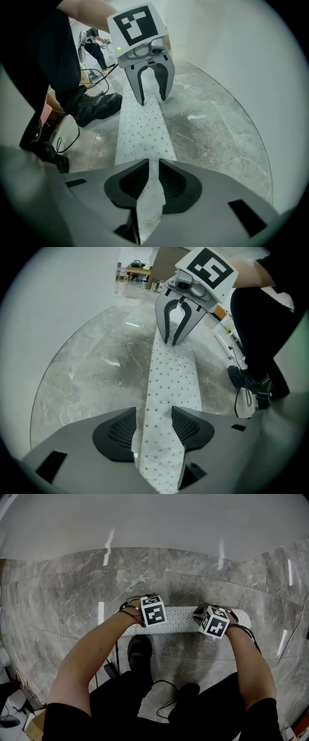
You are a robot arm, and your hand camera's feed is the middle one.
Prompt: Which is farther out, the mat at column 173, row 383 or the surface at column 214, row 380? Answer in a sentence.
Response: Between the surface at column 214, row 380 and the mat at column 173, row 383, the one that lies farther from the camera is the surface at column 214, row 380.

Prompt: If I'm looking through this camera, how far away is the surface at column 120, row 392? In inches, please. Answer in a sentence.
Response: The camera sees the surface at column 120, row 392 at a depth of 5.1 in.

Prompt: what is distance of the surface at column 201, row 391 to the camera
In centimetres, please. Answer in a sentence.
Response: In this image, the depth of the surface at column 201, row 391 is roughly 18.9 cm.

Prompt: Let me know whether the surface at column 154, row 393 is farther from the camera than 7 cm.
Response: yep

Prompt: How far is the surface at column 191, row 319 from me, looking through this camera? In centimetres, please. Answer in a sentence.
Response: Looking through the camera, the surface at column 191, row 319 is about 12.1 cm away.

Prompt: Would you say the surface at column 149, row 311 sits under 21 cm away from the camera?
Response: nope

